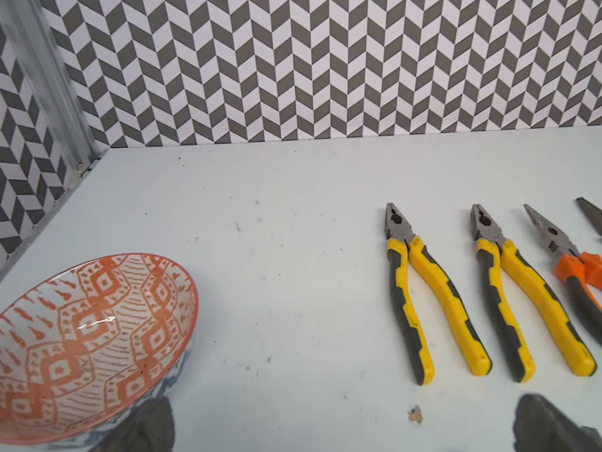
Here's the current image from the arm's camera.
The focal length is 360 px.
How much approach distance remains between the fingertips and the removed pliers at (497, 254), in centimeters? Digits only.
20.1
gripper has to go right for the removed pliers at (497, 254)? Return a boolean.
True
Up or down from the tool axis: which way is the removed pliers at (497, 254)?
down
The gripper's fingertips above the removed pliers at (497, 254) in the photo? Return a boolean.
False
